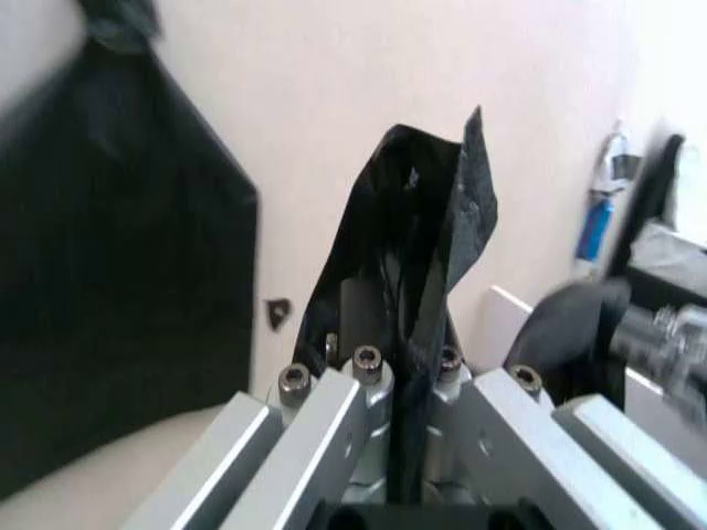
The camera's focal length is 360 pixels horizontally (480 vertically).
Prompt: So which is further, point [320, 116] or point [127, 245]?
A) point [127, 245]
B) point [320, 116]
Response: B

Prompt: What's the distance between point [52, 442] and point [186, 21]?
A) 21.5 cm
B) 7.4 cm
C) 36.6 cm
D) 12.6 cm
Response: C

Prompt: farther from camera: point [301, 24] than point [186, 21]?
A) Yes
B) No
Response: A

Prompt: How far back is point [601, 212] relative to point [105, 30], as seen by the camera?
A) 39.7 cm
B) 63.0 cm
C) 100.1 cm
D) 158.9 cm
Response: C

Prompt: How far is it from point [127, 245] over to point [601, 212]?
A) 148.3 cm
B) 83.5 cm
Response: A

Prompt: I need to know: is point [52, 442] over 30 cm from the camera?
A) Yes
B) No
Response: A

